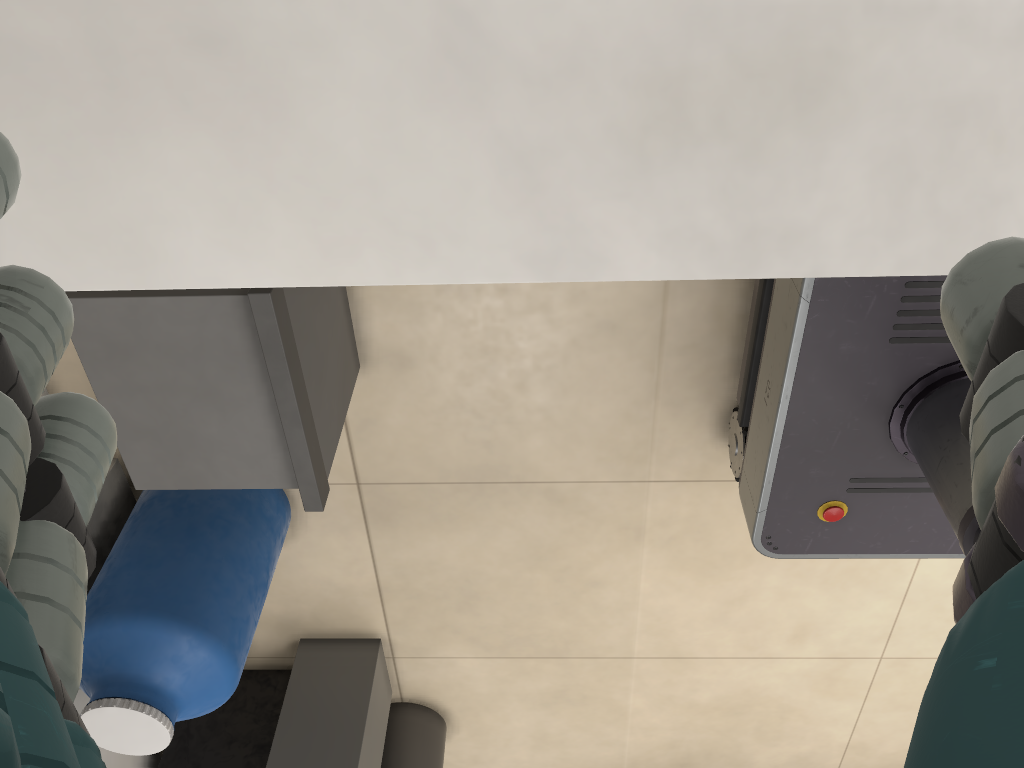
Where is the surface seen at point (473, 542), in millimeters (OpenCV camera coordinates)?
(-84, 346, 1833)

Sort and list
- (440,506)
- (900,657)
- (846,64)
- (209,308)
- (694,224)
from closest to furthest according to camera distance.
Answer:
(846,64) → (694,224) → (209,308) → (440,506) → (900,657)

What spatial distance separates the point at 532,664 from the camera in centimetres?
210.1

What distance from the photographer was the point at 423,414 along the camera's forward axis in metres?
1.616

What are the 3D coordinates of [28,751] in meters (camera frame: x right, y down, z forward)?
(-0.057, 0.043, 0.098)

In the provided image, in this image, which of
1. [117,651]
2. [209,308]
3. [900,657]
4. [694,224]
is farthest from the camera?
[900,657]

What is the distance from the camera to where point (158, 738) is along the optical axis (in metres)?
1.373

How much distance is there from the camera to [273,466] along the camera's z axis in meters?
1.270

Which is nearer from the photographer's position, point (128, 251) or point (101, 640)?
point (128, 251)

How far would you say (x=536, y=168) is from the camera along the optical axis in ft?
1.602

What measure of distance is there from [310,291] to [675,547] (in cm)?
101.1

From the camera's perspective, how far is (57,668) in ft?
0.516

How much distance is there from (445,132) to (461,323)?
3.322ft

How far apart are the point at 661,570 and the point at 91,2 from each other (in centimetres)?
165.6

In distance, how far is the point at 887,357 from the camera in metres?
1.170

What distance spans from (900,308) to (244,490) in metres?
1.207

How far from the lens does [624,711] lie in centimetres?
221.7

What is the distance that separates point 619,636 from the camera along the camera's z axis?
79.62 inches

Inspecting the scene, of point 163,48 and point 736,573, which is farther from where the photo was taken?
point 736,573

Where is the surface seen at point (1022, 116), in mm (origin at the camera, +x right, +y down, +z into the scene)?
(282, -148, 463)

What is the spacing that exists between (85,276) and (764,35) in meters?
0.435

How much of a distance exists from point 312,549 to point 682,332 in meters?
0.951
